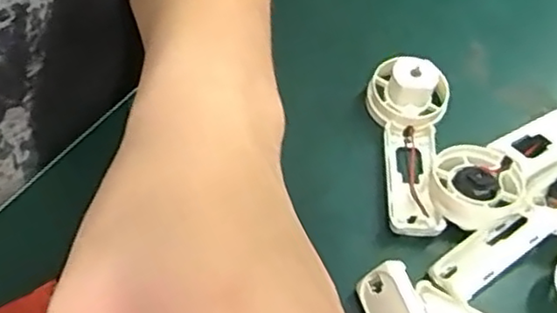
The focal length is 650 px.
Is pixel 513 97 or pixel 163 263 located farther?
pixel 513 97

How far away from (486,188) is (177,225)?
6.66 inches

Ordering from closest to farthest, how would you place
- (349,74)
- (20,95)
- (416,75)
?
(20,95)
(416,75)
(349,74)

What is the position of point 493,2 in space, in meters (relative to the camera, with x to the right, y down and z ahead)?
(0.121, -0.087, 0.371)

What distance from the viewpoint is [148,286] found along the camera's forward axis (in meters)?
0.155

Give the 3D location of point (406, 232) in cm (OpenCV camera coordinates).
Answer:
(5.7, 3.4, 29.7)

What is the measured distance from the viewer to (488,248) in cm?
28.5

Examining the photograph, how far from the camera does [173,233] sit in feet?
0.532

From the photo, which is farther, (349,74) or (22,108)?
(349,74)

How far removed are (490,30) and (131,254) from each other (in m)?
0.267

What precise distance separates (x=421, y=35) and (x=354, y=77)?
4.7 cm

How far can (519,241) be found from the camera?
0.927ft

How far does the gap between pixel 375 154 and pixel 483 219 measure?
6.5 cm

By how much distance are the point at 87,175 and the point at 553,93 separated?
0.249m

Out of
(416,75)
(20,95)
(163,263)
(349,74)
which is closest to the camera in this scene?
(163,263)

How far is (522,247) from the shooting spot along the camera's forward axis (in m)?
0.282

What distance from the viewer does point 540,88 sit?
1.145 ft

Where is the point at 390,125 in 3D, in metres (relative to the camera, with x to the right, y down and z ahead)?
(0.055, -0.015, 0.321)

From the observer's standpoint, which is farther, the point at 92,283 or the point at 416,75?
the point at 416,75

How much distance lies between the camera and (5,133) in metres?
0.289

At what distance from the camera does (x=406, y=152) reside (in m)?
0.318

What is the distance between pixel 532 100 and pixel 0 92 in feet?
0.855

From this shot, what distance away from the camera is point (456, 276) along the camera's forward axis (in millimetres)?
281
